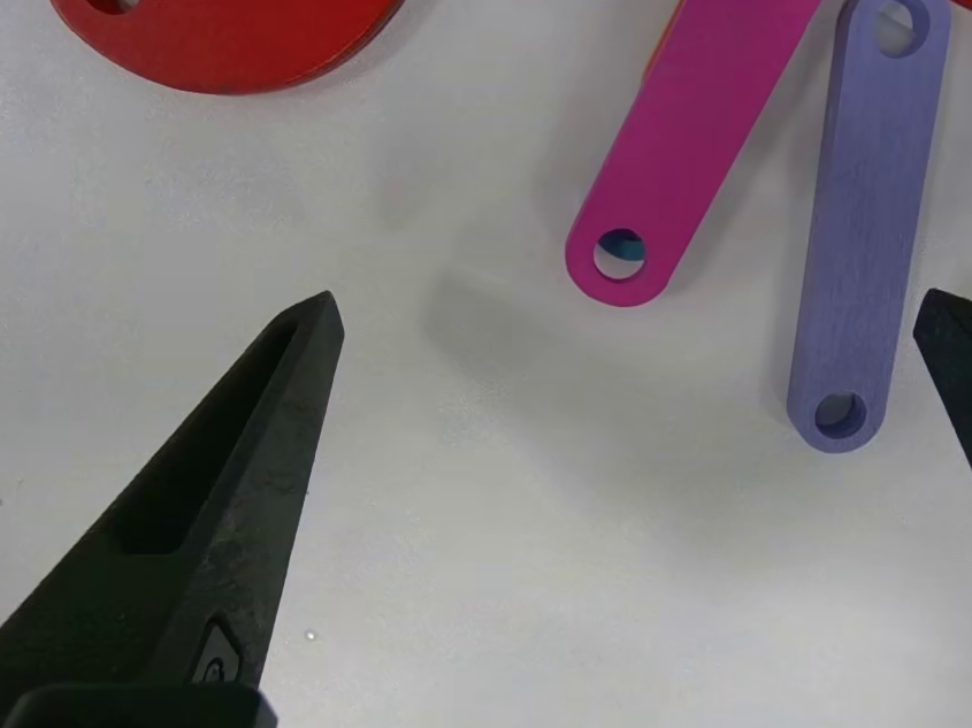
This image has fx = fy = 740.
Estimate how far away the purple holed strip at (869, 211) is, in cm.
13.8
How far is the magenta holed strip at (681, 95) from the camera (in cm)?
12.8
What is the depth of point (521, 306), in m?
0.145
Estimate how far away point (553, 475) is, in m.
0.156
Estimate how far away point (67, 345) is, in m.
0.144
